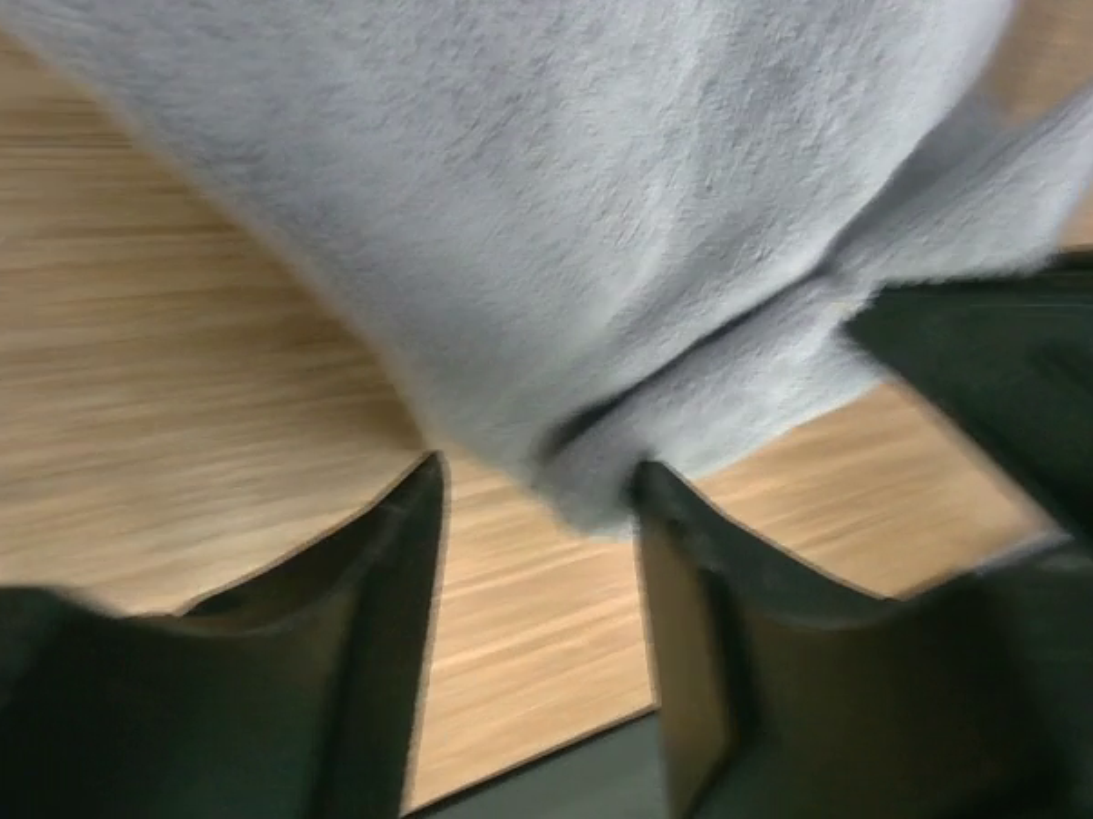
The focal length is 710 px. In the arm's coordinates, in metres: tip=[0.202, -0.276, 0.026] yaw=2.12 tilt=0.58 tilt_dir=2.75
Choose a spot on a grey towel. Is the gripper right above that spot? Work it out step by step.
Grey towel: pixel (602, 185)
Spot straight below the gripper: (545, 474)
Gap right in the picture ≈ 0.010 m
Gap up in the picture ≈ 0.060 m
Picture right, in the arm's axes = (cos(yaw), sin(yaw)) = (cos(2.12), sin(2.12)) = (-0.522, 0.853)
Picture up, in the arm's axes = (-sin(yaw), cos(yaw)) = (-0.853, -0.522)
Move = gap right × picture right + gap up × picture up = 0.010 × (-0.522, 0.853) + 0.060 × (-0.853, -0.522) = (-0.056, -0.023) m
New position = tip + move = (0.202, -0.276) + (-0.056, -0.023) = (0.146, -0.299) m
Length of the move = √((-0.056)² + (-0.023)²) = 0.061 m
Lined up (within 0.02 m)? 0.061 ≥ 0.02, so no
